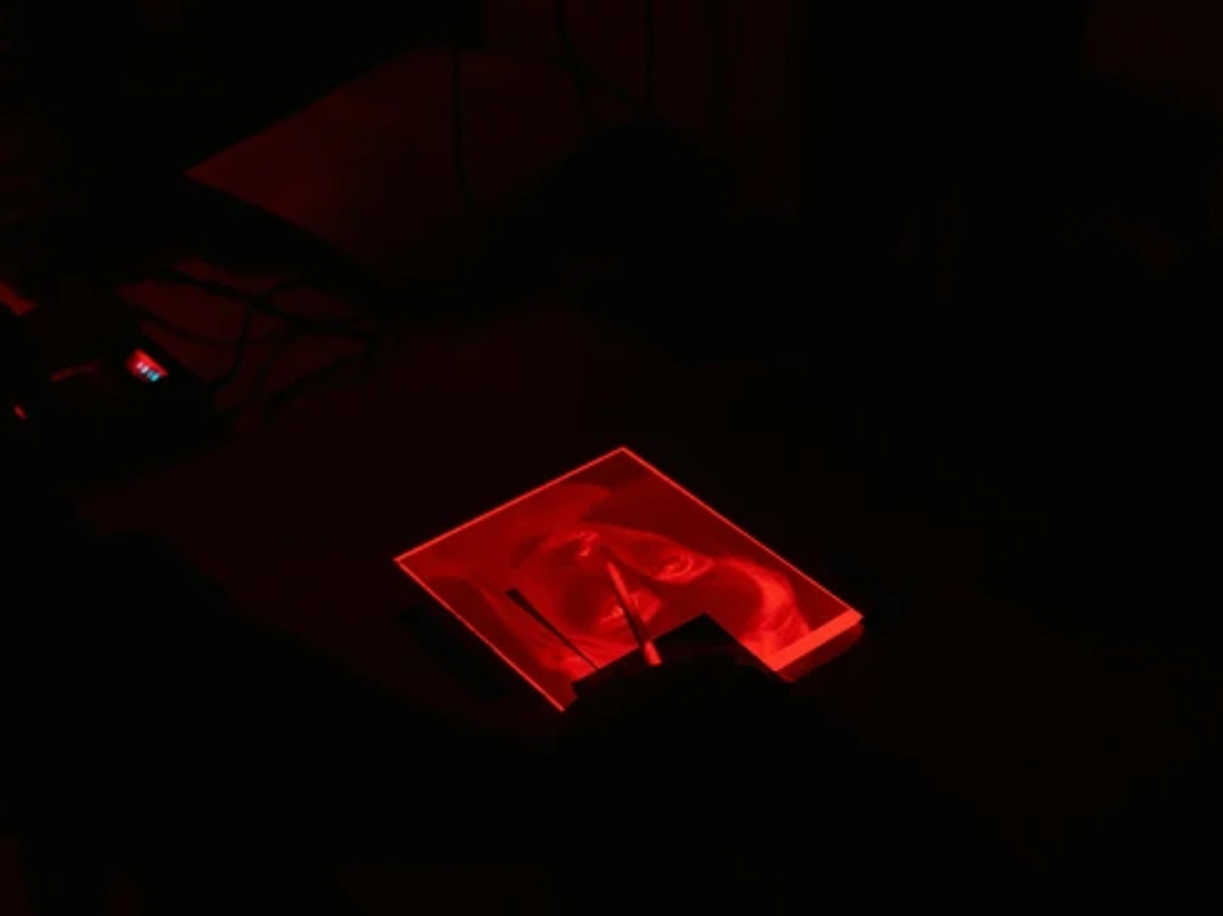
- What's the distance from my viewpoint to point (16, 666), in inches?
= 44.2
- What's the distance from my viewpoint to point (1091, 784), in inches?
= 53.5
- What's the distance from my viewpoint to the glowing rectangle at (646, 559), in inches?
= 62.6
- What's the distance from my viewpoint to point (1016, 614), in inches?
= 59.5
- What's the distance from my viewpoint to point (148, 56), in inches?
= 93.8
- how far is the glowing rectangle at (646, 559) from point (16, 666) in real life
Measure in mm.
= 616
